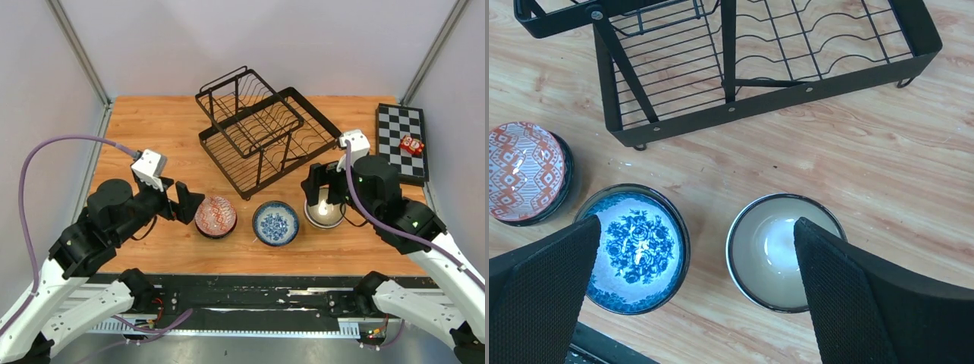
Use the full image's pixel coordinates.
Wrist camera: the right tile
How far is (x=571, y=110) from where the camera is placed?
0.476 m

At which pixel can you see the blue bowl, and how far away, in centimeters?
(636, 246), 36.4 centimeters

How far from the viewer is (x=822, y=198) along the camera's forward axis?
16.66 inches

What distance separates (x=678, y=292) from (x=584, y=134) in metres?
0.264

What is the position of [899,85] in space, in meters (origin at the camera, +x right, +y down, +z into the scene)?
(0.224, -0.129, 0.451)

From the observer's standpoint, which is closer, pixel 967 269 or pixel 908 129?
pixel 967 269

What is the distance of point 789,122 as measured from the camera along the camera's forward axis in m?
0.451

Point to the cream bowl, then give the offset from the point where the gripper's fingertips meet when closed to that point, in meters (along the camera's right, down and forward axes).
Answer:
[773,254], offset (0.058, 0.053, 0.179)

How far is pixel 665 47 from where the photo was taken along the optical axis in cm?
49.2

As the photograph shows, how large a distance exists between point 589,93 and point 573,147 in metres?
0.089

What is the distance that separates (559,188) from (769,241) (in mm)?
243

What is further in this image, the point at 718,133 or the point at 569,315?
the point at 718,133

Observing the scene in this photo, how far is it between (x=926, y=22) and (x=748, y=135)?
0.254 meters

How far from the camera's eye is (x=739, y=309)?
395 millimetres

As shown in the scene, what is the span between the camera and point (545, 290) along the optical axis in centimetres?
9.8

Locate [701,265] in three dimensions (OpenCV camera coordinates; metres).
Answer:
(-0.038, 0.105, 0.410)

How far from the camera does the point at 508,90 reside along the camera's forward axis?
492 mm

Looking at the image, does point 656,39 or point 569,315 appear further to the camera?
point 656,39

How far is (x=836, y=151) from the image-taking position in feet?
1.435
